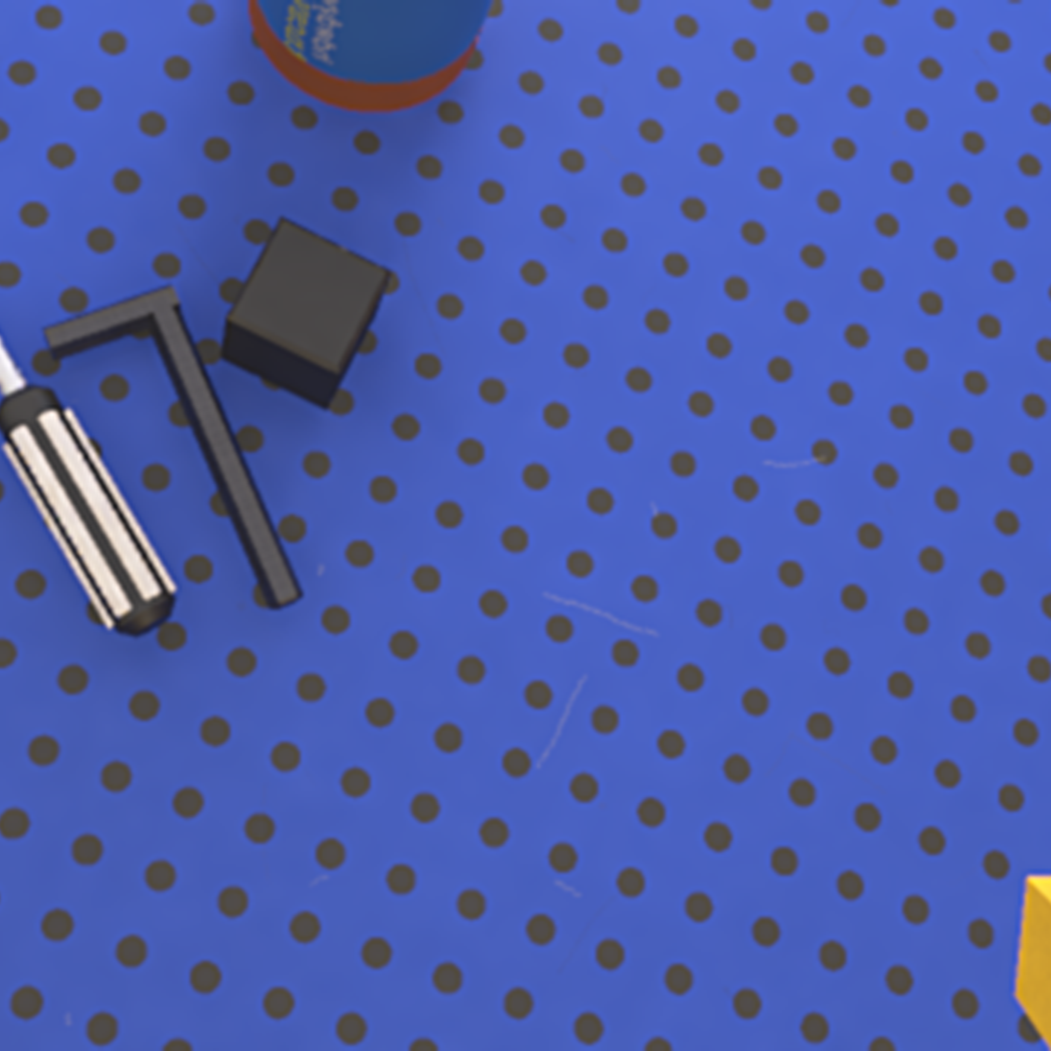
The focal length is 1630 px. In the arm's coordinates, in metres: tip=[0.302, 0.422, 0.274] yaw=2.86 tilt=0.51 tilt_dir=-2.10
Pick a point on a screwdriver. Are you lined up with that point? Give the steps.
Screwdriver: at (62, 474)
Where the gripper would land: (225, 952)
Gap right in the picture ≈ -0.042 m
Gap up in the picture ≈ 0.111 m
Picture right, in the arm's axes = (cos(yaw), sin(yaw)) = (cos(2.86), sin(2.86)) = (-0.961, 0.278)
Picture up, in the arm's axes = (-sin(yaw), cos(yaw)) = (-0.278, -0.961)
Move = gap right × picture right + gap up × picture up = -0.042 × (-0.961, 0.278) + 0.111 × (-0.278, -0.961) = (0.010, -0.118) m
Goal = tip + move = (0.302, 0.422) + (0.010, -0.118) = (0.312, 0.304) m
Distance to move = √(0.010² + (-0.118)²) = 0.118 m
Lined up (within 0.02 m)? 0.118 ≥ 0.02, so no
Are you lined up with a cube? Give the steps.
Cube: at (302, 313)
Where the gripper would land: (225, 952)
Gap right in the picture ≈ 0.014 m
Gap up in the picture ≈ 0.150 m
Picture right, in the arm's axes = (cos(yaw), sin(yaw)) = (cos(2.86), sin(2.86)) = (-0.961, 0.278)
Picture up, in the arm's axes = (-sin(yaw), cos(yaw)) = (-0.278, -0.961)
Move = gap right × picture right + gap up × picture up = 0.014 × (-0.961, 0.278) + 0.150 × (-0.278, -0.961) = (-0.055, -0.140) m
Goal = tip + move = (0.302, 0.422) + (-0.055, -0.140) = (0.247, 0.282) m
Distance to move = √((-0.055)² + (-0.140)²) = 0.150 m
Lined up (within 0.02 m)? 0.150 ≥ 0.02, so no
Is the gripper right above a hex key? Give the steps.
Hex key: at (199, 418)
Where the gripper would land: (225, 952)
Gap right in the picture ≈ -0.009 m
Gap up in the picture ≈ 0.130 m
Picture right, in the arm's axes = (cos(yaw), sin(yaw)) = (cos(2.86), sin(2.86)) = (-0.961, 0.278)
Picture up, in the arm's axes = (-sin(yaw), cos(yaw)) = (-0.278, -0.961)
Move = gap right × picture right + gap up × picture up = -0.009 × (-0.961, 0.278) + 0.130 × (-0.278, -0.961) = (-0.027, -0.127) m
Goal = tip + move = (0.302, 0.422) + (-0.027, -0.127) = (0.275, 0.295) m
Distance to move = √((-0.027)² + (-0.127)²) = 0.130 m
Lined up (within 0.02 m)? 0.130 ≥ 0.02, so no
